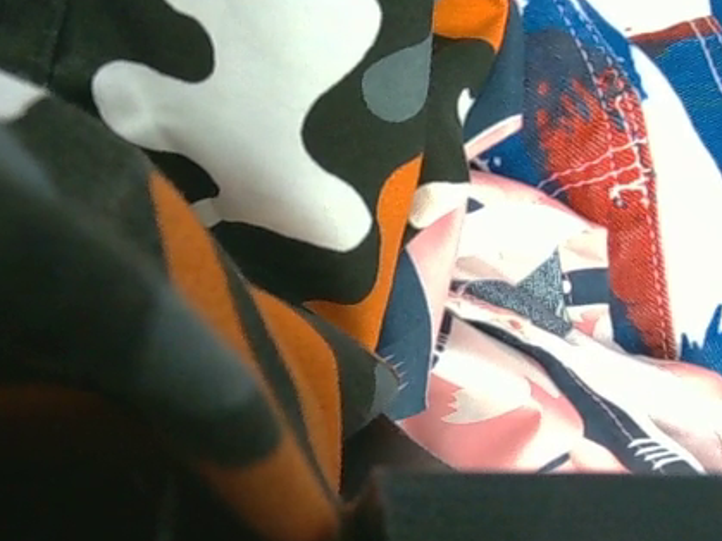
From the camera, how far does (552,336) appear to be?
0.579 feet

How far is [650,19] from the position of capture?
0.684 ft

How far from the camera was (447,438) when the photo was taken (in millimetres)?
159

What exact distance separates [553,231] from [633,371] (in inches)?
1.75

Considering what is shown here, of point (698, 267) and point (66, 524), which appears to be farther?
point (698, 267)

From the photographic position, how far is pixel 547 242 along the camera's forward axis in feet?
0.559

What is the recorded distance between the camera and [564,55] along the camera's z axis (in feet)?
0.542

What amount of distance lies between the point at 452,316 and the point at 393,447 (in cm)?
8.5

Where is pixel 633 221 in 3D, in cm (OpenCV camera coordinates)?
(7.0, -1.3, 18.0)

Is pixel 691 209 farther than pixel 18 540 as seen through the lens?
Yes

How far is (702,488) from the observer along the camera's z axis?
0.036 metres

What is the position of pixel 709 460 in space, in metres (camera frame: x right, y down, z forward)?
(0.089, 0.049, 0.181)

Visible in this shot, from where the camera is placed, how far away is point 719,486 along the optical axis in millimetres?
36

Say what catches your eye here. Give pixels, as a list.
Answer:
- orange-black-white patterned cloth (230, 66)

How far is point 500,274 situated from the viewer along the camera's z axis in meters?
0.174

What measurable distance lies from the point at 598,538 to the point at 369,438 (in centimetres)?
5.5

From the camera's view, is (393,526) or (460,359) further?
(460,359)

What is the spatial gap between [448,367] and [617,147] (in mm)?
69
